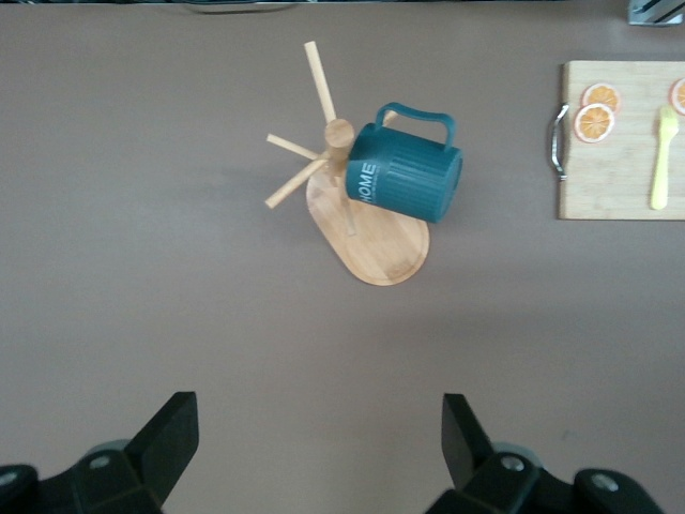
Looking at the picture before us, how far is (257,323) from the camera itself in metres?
0.64

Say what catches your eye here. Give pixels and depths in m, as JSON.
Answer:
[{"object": "rack", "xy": [378, 245], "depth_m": 0.633}, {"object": "cup", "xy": [406, 176], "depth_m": 0.386}]

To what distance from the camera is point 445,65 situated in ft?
2.07

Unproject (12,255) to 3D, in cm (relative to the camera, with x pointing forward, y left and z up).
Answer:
(62.2, 50.4, 0.9)

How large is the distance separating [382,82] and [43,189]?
53.6cm

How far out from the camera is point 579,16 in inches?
24.87

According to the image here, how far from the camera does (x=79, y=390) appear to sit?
63.8cm

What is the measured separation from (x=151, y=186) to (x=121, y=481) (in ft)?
1.96

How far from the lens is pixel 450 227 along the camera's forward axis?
64.5 cm

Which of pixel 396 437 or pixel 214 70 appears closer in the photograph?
pixel 214 70

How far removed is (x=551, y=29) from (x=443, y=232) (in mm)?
353

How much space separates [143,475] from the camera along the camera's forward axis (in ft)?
0.39

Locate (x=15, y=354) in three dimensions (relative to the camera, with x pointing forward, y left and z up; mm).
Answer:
(631, 507, -143)

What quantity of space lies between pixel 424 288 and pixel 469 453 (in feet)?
1.77

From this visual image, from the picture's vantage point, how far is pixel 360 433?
0.66 meters

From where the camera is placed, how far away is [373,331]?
0.65 m

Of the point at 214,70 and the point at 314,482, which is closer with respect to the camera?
the point at 214,70
